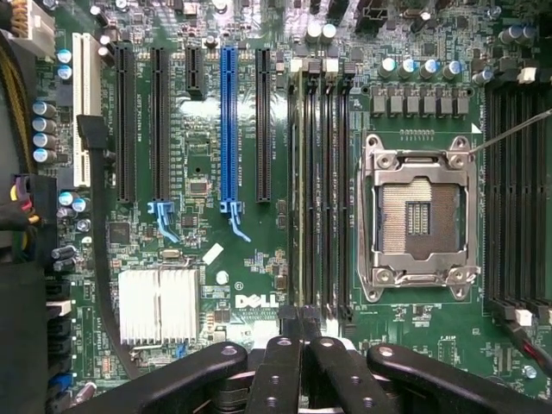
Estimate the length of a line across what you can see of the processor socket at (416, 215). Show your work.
True size ≈ 8.3 cm
Endpoints: (415, 151), (419, 287)
Size in pixels = sqrt((419 - 415)^2 + (287 - 151)^2) = 136 px
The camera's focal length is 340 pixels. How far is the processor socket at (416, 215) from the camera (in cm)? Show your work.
Distance from the camera = focal length * true size / size in pixels = 340 * 8.3 / 136 = 20.8 cm
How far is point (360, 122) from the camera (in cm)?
20.8
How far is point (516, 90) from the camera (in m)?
0.205
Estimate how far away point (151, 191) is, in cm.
20.3
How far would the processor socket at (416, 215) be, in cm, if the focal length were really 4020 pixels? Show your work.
Distance from the camera = focal length * true size / size in pixels = 4020 * 8.3 / 136 = 245.3 cm
